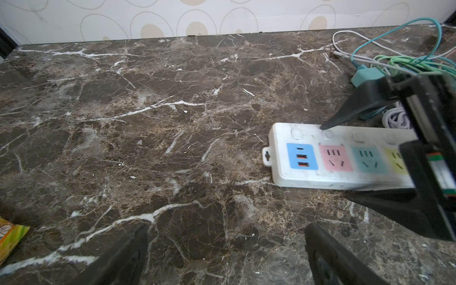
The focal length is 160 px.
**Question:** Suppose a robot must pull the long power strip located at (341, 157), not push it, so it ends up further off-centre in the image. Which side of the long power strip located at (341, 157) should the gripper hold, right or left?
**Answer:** right

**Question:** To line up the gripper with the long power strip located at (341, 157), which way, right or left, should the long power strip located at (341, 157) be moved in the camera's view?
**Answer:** left

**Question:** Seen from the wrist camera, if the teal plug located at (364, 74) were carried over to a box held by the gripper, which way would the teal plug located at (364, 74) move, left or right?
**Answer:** left

